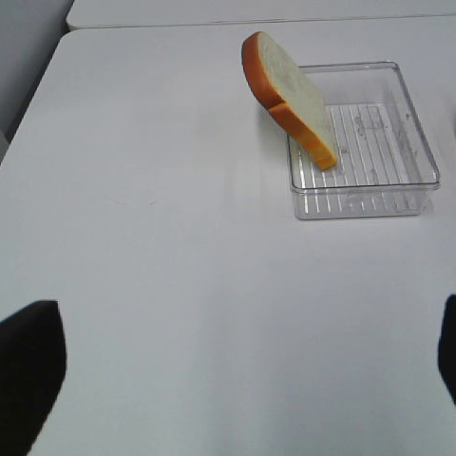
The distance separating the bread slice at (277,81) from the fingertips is 34.9 centimeters.
